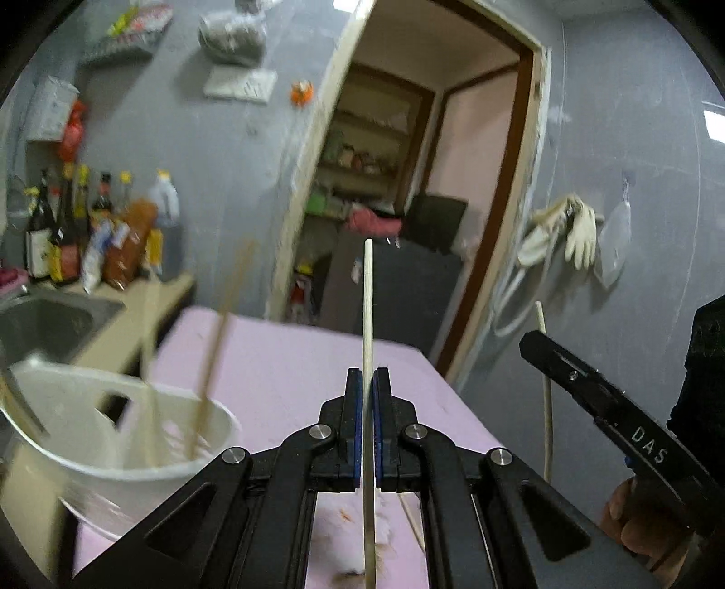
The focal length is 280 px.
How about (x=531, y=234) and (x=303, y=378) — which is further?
(x=531, y=234)

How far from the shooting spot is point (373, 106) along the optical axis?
5.564ft

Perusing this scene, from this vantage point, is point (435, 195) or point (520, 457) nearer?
point (520, 457)

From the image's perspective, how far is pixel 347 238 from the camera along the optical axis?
4.584ft

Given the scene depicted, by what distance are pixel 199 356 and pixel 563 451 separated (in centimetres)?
99.7

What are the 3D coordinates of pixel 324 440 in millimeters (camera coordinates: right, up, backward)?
(-12, -39, -75)

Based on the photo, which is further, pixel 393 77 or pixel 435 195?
pixel 393 77

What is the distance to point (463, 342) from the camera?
1024 millimetres

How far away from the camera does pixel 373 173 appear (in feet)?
6.167

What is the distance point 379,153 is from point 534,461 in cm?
209.0

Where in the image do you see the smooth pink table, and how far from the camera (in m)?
(281, 358), 0.406 m

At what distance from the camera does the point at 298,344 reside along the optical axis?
457 millimetres

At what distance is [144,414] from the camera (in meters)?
0.127

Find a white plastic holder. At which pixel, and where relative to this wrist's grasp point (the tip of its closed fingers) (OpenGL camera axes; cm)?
(150, 435), offset (-13.9, -5.0, 0.4)

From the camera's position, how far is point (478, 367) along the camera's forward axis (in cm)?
102.5

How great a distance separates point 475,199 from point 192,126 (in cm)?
126.6

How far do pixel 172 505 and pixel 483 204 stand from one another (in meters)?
1.419

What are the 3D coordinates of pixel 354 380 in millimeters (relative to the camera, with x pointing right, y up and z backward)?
(-4, -30, -110)

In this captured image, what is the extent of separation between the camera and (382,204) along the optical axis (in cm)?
193.2
